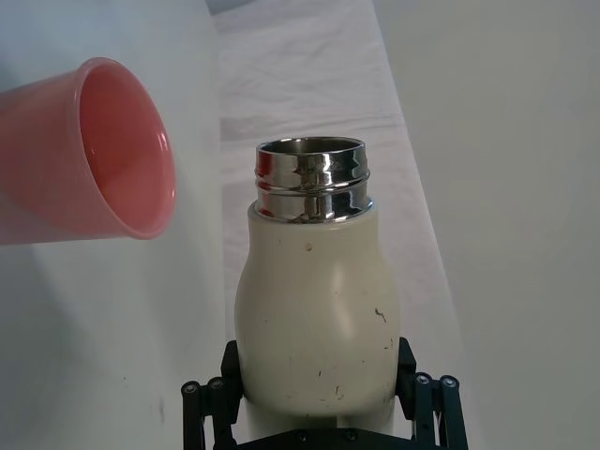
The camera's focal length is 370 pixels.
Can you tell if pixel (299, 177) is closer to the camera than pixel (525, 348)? Yes
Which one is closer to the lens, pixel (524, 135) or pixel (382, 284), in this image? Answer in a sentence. Out of pixel (524, 135) and pixel (382, 284), closest to the camera is pixel (382, 284).
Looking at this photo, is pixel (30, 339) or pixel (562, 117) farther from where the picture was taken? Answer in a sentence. Between pixel (30, 339) and pixel (562, 117), the object deeper in the scene is pixel (562, 117).
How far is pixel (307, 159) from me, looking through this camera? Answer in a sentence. From the viewpoint of this photo, pixel (307, 159) is 126 millimeters away.
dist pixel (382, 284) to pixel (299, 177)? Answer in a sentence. Pixel (299, 177) lies at a distance from pixel (382, 284) of about 53 millimeters.
